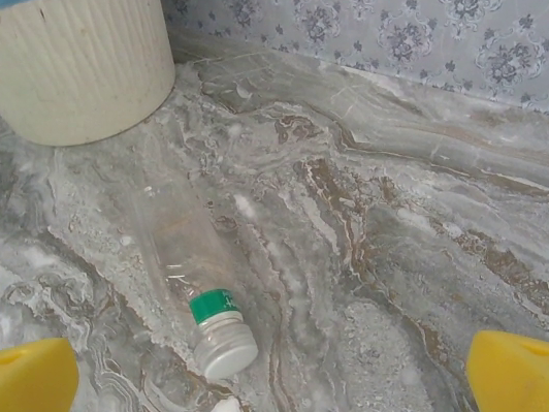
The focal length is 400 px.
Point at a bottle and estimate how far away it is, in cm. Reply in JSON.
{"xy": [187, 258], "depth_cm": 35.4}
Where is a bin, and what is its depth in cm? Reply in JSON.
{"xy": [58, 38], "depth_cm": 36.3}
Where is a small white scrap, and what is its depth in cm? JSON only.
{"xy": [226, 410], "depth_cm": 27.4}
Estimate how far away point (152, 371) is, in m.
0.295
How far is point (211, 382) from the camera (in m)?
0.286
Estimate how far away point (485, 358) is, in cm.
8.7
